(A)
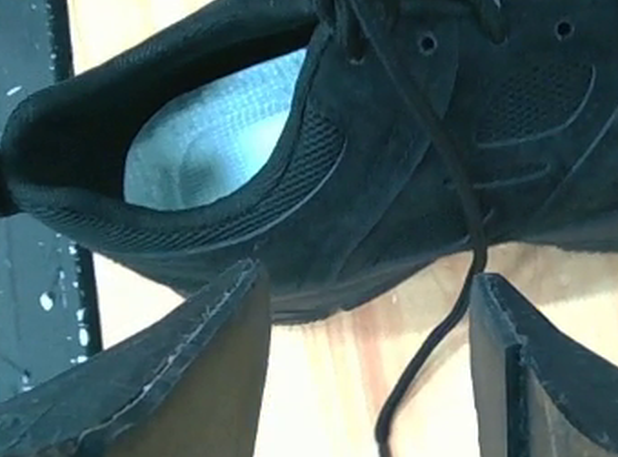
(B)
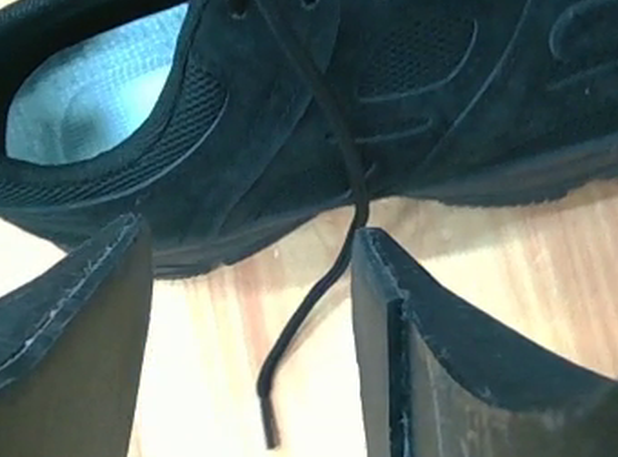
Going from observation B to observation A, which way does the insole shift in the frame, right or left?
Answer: Right
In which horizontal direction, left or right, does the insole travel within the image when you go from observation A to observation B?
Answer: Left
